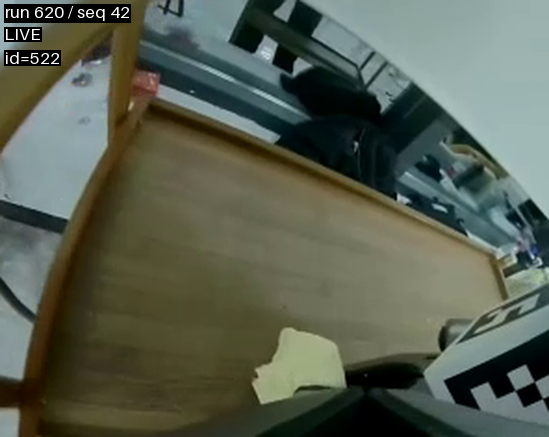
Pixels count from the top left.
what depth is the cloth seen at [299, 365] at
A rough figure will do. The cloth seen at [299, 365] sits about 8 in away.
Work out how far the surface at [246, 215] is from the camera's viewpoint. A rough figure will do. I'd estimate 11 in.
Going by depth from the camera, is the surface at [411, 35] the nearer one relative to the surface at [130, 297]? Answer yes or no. no
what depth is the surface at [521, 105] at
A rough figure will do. The camera is 21 in from the surface at [521, 105].
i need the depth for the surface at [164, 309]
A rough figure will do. The surface at [164, 309] sits about 8 in away.
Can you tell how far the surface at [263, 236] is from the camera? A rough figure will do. Approximately 11 in.
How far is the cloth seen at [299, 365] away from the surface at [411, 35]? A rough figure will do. It comes to 25 in.
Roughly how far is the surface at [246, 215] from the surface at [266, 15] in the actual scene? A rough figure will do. About 54 in, straight-line.
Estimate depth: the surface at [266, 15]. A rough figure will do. Approximately 49 in.
